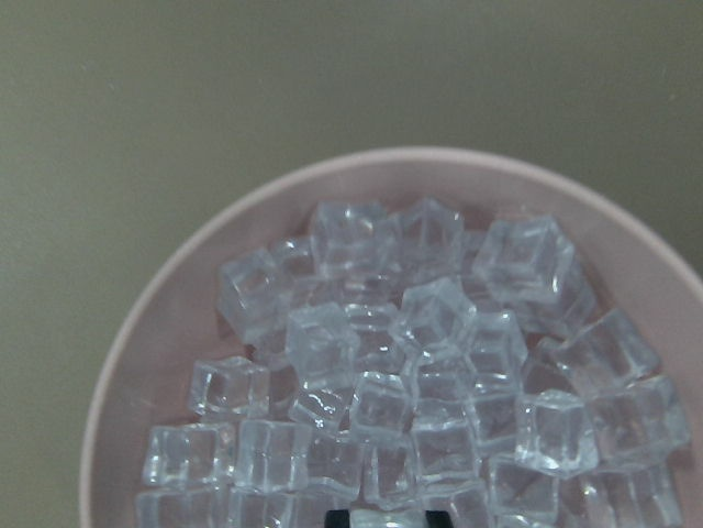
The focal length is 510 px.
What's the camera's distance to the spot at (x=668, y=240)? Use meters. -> 0.233 m
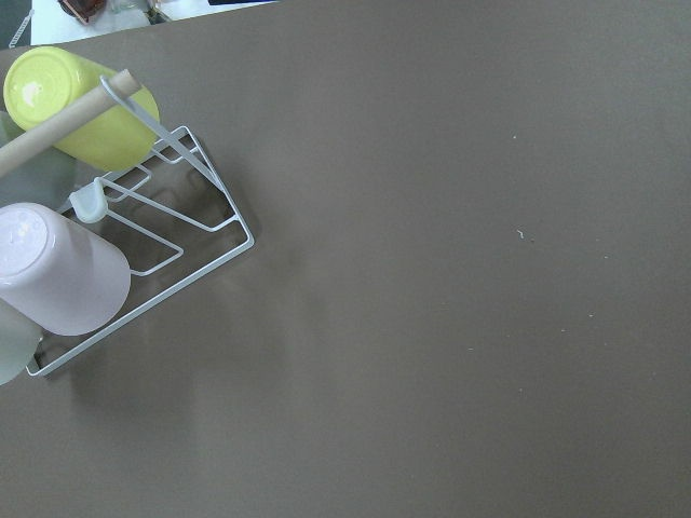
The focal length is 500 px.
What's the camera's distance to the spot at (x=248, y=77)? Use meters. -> 0.479 m
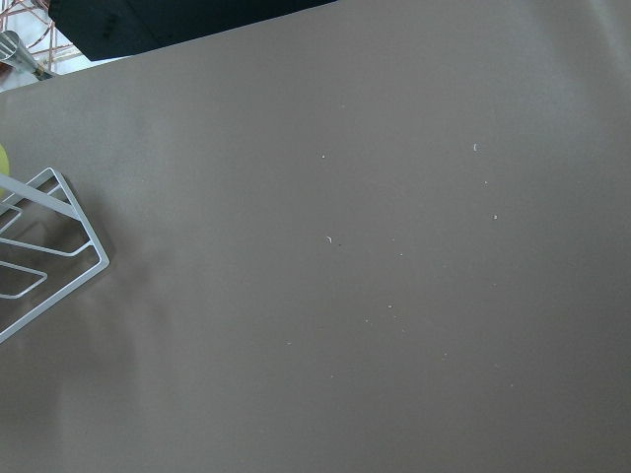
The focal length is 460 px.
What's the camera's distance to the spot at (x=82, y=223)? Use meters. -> 0.474 m
